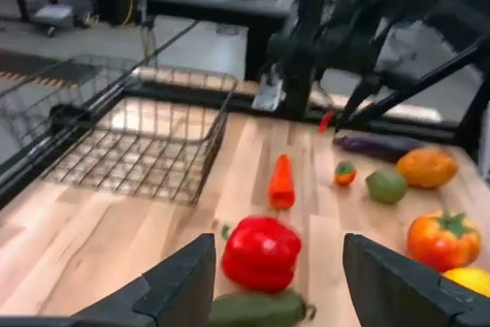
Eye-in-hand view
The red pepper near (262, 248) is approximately 7.3 centimetres in width.
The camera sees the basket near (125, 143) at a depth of 58.5 centimetres.
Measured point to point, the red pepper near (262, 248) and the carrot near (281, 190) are 14.5 centimetres apart.
